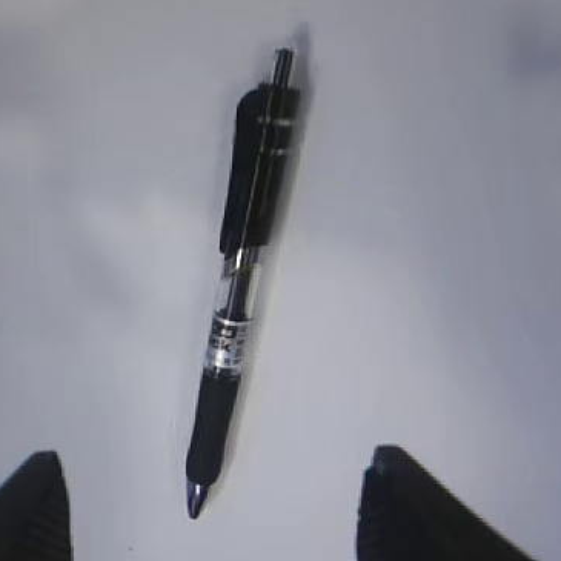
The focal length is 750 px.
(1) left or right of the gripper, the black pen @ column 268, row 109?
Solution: right
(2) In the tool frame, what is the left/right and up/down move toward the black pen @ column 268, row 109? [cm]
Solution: right 1.8 and up 3.9
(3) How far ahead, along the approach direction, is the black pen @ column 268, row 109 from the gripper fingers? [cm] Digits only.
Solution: 10.2
